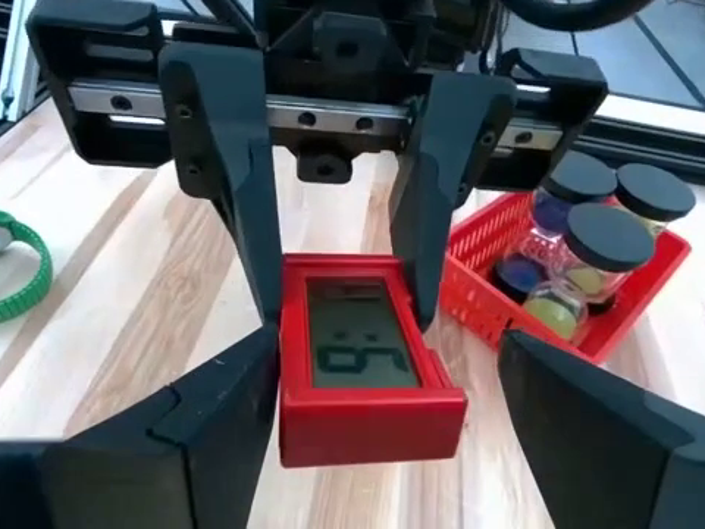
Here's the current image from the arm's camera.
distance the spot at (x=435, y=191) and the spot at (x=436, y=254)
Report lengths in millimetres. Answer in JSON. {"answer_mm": 19}
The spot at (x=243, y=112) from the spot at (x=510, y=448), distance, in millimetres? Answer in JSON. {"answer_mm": 233}
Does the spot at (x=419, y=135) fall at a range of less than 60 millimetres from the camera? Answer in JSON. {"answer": false}
